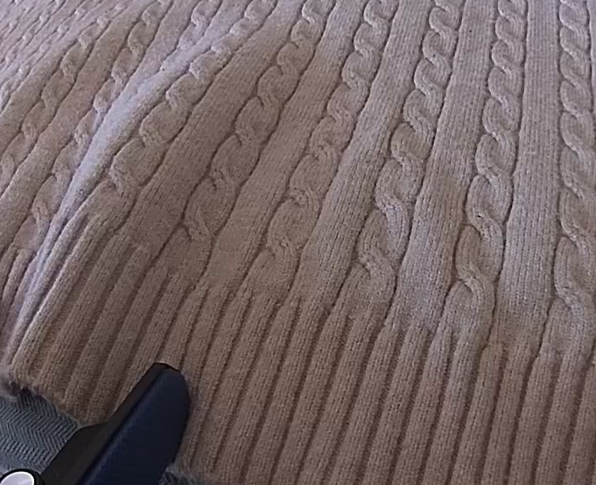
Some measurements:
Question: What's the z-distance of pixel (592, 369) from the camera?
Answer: 4.0 in, roughly.

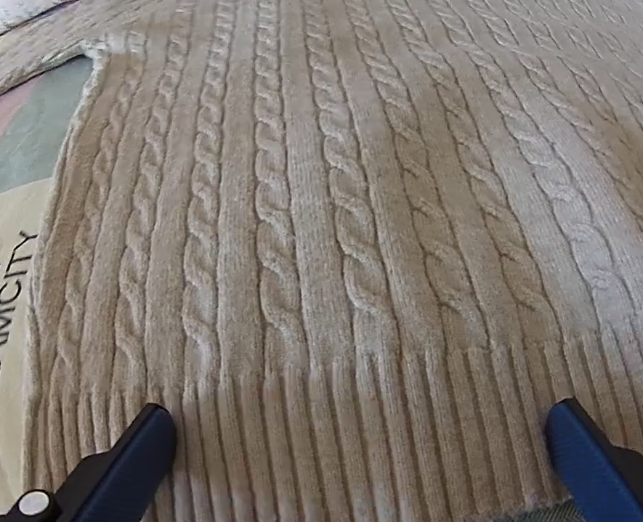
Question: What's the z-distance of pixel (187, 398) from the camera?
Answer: 4.6 in, roughly.

